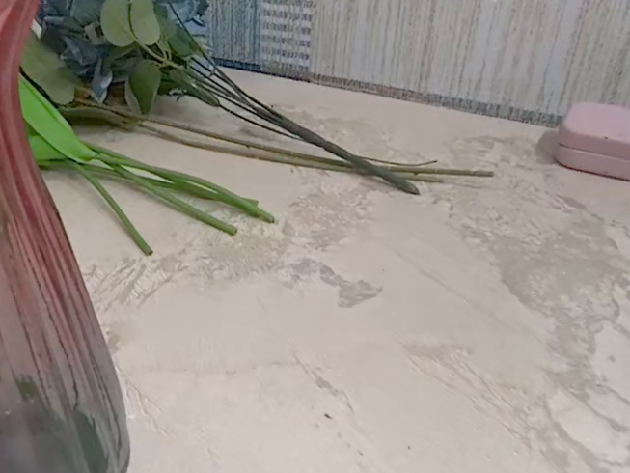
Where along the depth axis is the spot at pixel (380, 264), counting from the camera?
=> about 17.7 inches
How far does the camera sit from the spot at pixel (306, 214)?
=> about 19.5 inches
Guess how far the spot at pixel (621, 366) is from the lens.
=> about 15.3 inches
